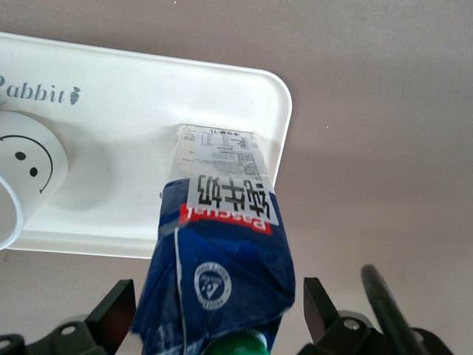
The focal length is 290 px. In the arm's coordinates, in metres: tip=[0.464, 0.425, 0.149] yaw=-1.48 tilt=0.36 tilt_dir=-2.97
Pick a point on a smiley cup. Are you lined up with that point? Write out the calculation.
Smiley cup: pixel (18, 186)
Spot straight below the gripper: (221, 170)
Gap right in the image ≈ -0.144 m
Gap up in the image ≈ 0.031 m (measured parallel to the ground, though from here the point appears below the landing spot)
Image right, in the arm's axes = (cos(yaw), sin(yaw)) = (cos(-1.48), sin(-1.48)) = (0.091, -0.996)
Image up, in the arm's axes = (-sin(yaw), cos(yaw)) = (0.996, 0.091)
Move = gap right * image right + gap up * image up = -0.144 * (0.091, -0.996) + 0.031 * (0.996, 0.091) = (0.018, 0.146) m
Target = tip + move = (0.464, 0.425) + (0.018, 0.146) = (0.482, 0.571) m
Distance to move = sqrt(0.018^2 + 0.146^2) = 0.147 m
Lined up (within 0.02 m)? 0.147 >= 0.02, so no
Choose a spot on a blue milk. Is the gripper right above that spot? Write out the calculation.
Blue milk: pixel (222, 244)
Spot straight below the gripper: (221, 170)
Gap right in the image ≈ 0.003 m
Gap up in the image ≈ 0.047 m (measured parallel to the ground, though from here the point appears below the landing spot)
Image right, in the arm's axes = (cos(yaw), sin(yaw)) = (cos(-1.48), sin(-1.48)) = (0.091, -0.996)
Image up, in the arm's axes = (-sin(yaw), cos(yaw)) = (0.996, 0.091)
Move = gap right * image right + gap up * image up = 0.003 * (0.091, -0.996) + 0.047 * (0.996, 0.091) = (0.047, 0.001) m
Target = tip + move = (0.464, 0.425) + (0.047, 0.001) = (0.511, 0.426) m
Distance to move = sqrt(0.047^2 + 0.001^2) = 0.047 m
Lined up (within 0.02 m)? 0.047 >= 0.02, so no
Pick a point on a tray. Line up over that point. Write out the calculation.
Tray: pixel (148, 89)
Spot straight below the gripper: (221, 170)
Gap right in the image ≈ -0.062 m
Gap up in the image ≈ 0.084 m
Image right, in the arm's axes = (cos(yaw), sin(yaw)) = (cos(-1.48), sin(-1.48)) = (0.091, -0.996)
Image up, in the arm's axes = (-sin(yaw), cos(yaw)) = (0.996, 0.091)
Move = gap right * image right + gap up * image up = -0.062 * (0.091, -0.996) + 0.084 * (0.996, 0.091) = (0.078, 0.069) m
Target = tip + move = (0.464, 0.425) + (0.078, 0.069) = (0.542, 0.494) m
Distance to move = sqrt(0.078^2 + 0.069^2) = 0.104 m
Lined up before moving (within 0.02 m)? 0.104 >= 0.02, so no
